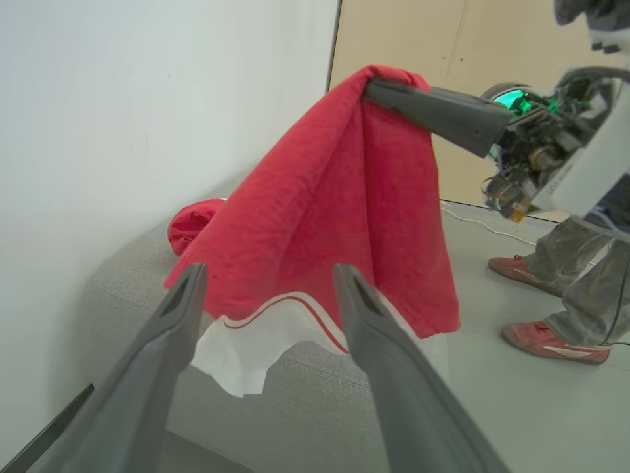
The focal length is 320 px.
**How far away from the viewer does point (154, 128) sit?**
0.573 m

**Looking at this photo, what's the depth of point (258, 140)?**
1.056 m

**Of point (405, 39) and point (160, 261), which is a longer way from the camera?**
Point (405, 39)

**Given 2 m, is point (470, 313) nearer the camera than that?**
Yep

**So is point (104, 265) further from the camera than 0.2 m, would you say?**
Yep

